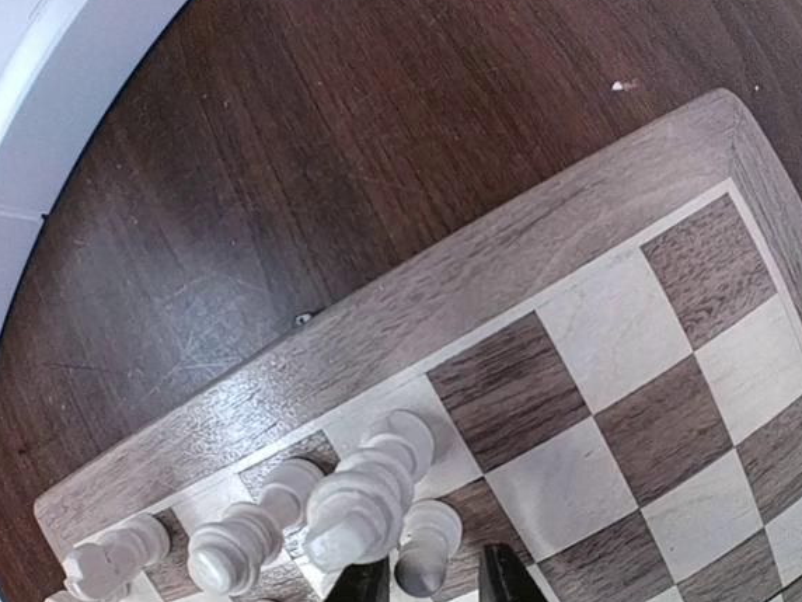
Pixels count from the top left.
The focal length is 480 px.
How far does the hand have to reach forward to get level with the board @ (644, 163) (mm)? 50 millimeters
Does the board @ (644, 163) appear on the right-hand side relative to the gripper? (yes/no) yes
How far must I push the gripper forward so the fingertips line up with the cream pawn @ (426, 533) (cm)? 0.8 centimeters
